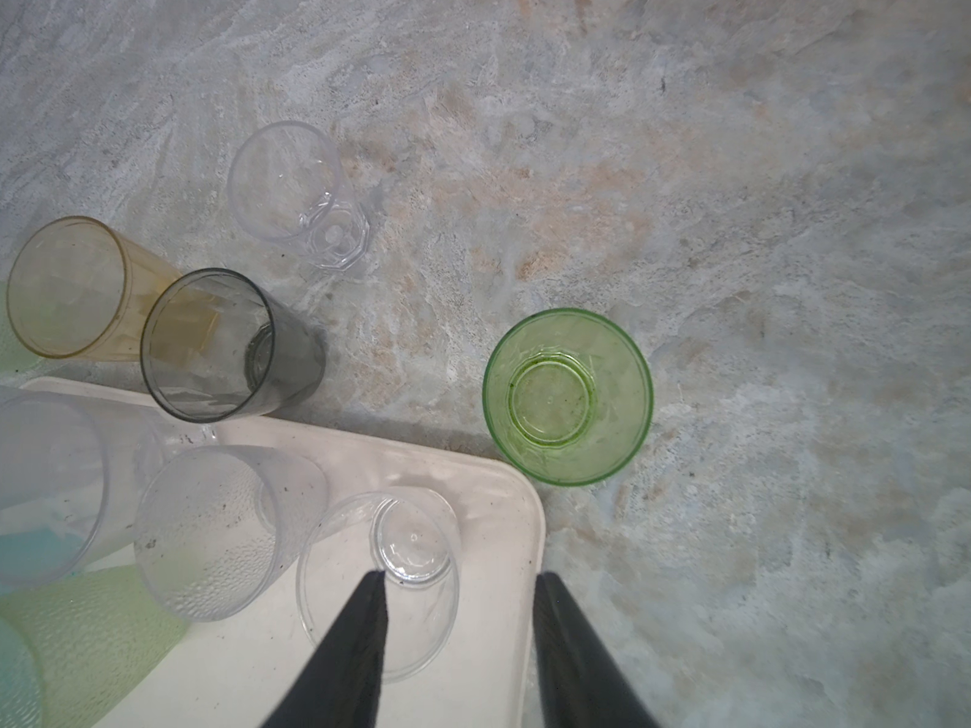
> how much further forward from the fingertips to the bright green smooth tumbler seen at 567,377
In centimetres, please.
Approx. 16.4 centimetres.
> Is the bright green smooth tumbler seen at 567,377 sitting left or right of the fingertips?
Should be right.
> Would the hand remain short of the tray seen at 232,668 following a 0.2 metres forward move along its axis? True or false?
False
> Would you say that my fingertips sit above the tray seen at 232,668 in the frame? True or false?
True.
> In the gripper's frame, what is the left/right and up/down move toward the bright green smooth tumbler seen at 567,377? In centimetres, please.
Shift 6.9 centimetres right and 3.8 centimetres down.
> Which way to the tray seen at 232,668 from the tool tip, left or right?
From what I can see, left.
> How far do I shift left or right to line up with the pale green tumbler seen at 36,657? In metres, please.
Best guess: 0.179 metres left.
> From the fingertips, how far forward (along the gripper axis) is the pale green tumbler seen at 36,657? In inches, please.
That'd be 1.7 inches.
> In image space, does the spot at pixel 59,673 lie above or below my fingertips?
The spot at pixel 59,673 appears below the fingertips in the shot.
